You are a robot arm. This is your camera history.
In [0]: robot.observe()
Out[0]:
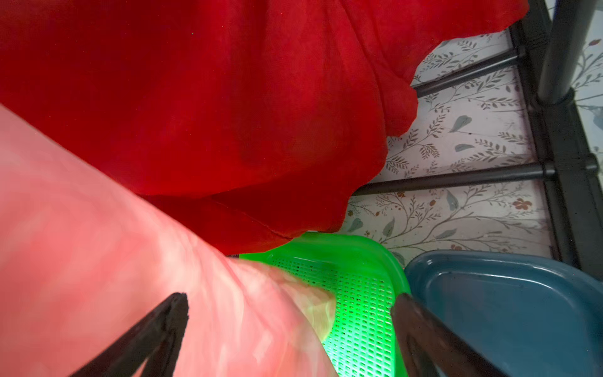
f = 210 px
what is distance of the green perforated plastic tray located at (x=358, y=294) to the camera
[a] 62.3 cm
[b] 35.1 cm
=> [b]
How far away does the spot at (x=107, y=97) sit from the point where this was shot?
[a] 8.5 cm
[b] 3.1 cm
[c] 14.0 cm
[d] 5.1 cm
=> [c]
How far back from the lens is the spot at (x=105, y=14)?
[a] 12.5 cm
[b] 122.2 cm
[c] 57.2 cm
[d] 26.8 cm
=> [a]
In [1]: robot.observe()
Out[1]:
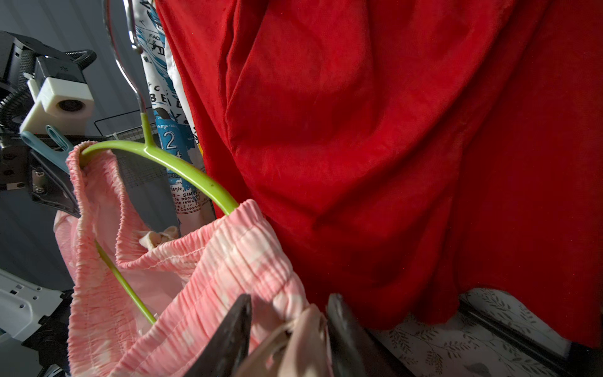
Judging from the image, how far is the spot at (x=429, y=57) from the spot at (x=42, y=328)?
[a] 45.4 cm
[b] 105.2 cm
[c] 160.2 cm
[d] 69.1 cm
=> [d]
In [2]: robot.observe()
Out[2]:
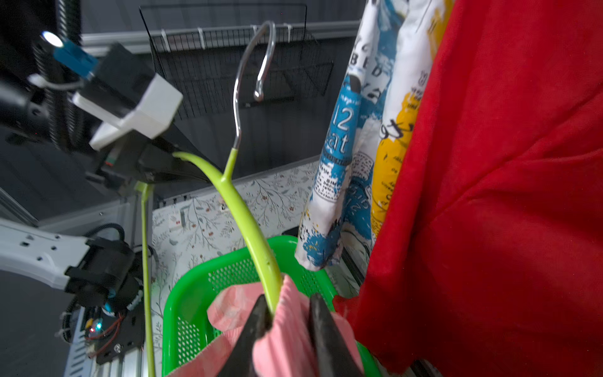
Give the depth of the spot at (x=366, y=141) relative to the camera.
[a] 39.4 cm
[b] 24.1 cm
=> [b]
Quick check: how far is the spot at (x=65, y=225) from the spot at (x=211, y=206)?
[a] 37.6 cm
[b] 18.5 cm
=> [a]
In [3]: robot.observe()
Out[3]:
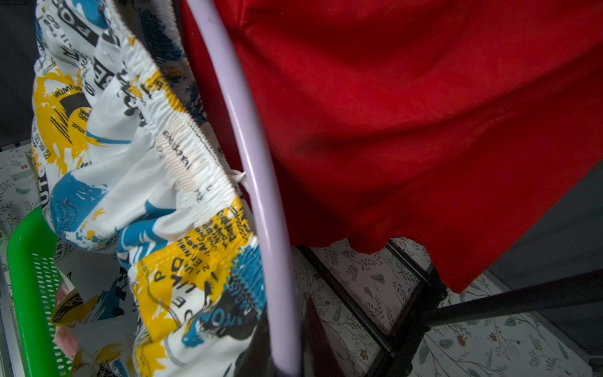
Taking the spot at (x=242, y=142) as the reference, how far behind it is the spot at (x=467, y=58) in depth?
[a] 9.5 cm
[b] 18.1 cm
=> [a]
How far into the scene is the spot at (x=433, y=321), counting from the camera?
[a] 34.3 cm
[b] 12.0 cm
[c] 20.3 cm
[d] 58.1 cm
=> [a]
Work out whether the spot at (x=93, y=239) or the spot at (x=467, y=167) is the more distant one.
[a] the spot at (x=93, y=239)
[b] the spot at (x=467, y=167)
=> [b]
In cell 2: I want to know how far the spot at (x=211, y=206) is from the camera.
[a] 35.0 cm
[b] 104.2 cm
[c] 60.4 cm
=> [c]
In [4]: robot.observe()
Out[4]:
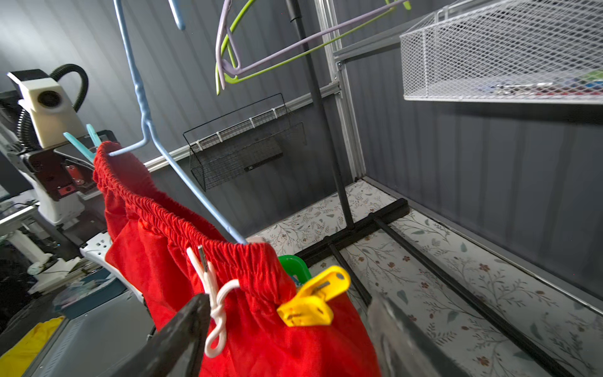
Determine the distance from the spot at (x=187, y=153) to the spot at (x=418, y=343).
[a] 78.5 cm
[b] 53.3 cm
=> [a]
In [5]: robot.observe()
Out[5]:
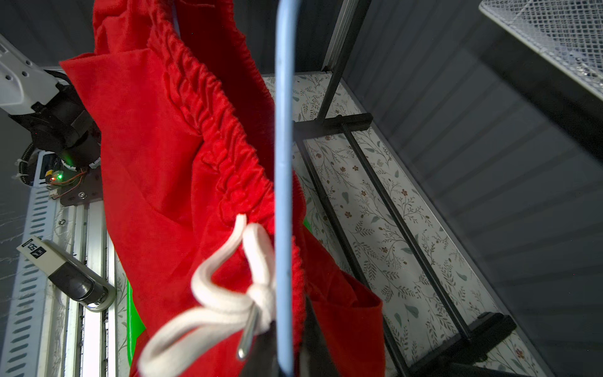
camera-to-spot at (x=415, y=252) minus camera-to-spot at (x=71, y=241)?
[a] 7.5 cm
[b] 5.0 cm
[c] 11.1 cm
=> [c]
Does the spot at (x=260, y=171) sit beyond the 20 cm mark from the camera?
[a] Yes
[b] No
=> [b]
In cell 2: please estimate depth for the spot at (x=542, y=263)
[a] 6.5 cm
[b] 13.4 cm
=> [b]
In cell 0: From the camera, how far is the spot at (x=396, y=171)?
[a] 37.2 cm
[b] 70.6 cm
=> [a]
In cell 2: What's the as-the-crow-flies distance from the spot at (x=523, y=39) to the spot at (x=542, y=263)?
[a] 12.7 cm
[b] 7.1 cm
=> [a]
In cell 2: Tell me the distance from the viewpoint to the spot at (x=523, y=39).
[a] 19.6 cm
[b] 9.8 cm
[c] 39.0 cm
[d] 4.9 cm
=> [b]
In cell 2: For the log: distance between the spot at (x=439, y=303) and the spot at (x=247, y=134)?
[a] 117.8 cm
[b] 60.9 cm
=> [b]
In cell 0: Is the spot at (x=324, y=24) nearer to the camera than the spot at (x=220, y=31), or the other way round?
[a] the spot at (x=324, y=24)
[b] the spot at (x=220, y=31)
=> [b]
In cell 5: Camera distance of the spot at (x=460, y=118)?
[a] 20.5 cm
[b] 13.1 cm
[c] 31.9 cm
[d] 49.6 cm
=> [d]
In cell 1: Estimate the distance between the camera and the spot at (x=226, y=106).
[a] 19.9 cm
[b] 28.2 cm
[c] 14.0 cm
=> [a]
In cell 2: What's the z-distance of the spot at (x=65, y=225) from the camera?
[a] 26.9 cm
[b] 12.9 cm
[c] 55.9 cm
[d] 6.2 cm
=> [c]
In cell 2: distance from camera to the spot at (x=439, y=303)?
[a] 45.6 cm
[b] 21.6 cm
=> [b]
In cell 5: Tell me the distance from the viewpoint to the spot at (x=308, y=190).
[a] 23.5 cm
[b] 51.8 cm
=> [b]
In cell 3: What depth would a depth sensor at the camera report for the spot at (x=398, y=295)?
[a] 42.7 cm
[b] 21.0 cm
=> [a]
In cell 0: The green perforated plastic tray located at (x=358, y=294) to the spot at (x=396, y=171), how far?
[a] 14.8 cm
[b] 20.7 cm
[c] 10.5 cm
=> [b]
